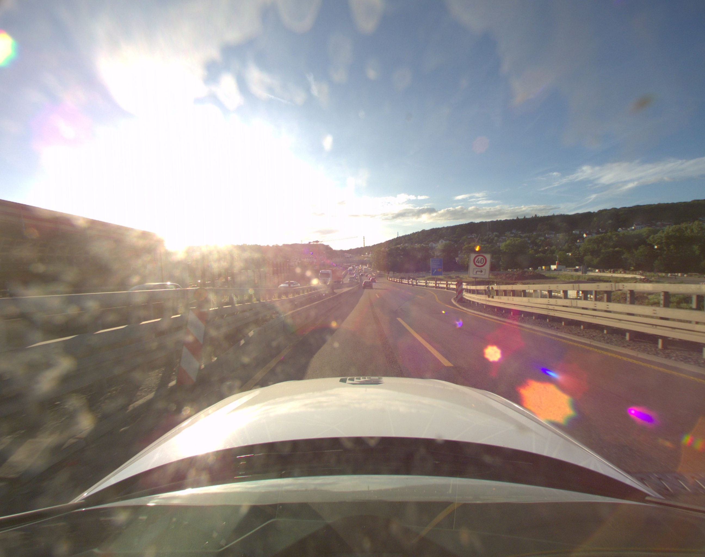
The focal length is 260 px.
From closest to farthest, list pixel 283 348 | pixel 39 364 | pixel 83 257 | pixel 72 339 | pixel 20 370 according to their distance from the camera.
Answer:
pixel 20 370 → pixel 39 364 → pixel 72 339 → pixel 283 348 → pixel 83 257

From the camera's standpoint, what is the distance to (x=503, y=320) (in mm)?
9812

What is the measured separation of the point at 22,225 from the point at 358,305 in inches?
782

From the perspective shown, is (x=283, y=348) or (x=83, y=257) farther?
(x=83, y=257)

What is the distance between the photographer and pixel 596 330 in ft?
23.6

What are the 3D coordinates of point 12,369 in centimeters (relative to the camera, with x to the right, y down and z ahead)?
(-307, 82, 235)

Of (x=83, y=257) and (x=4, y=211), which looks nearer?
(x=4, y=211)

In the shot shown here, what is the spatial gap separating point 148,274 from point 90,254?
460 centimetres

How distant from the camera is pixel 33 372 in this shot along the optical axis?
2.70 metres

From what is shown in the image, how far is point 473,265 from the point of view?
55.7 ft

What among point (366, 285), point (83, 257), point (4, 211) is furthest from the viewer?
point (366, 285)

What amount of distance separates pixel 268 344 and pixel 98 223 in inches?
907

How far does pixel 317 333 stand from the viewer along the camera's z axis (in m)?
7.89

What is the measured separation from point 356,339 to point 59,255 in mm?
25133

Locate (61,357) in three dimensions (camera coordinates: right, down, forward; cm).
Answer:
(-310, 83, 276)

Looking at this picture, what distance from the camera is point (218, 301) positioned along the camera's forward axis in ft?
21.9

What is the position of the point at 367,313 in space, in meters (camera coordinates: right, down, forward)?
(0.47, 1.69, 12.17)

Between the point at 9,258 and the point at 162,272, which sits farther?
the point at 162,272

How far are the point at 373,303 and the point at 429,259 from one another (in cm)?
3004

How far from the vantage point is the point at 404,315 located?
1149cm

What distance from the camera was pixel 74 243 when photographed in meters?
19.5

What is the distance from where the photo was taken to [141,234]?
23.8m

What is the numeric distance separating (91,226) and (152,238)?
5.83 metres
